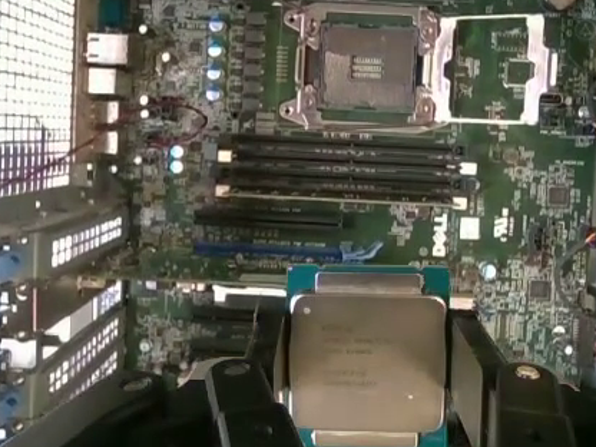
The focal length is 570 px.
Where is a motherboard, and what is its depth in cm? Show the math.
Location: (361, 89)
Edges: (123, 139), (593, 150)
Size in the image = sqrt((593 - 123)^2 + (150 - 139)^2) = 470 px
Real size ≈ 28.9 cm
Depth = focal length * real size / size in the image = 570 * 28.9 / 470 = 35.0 cm
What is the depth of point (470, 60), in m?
0.346
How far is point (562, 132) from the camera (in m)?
0.348
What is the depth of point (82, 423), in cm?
9.0
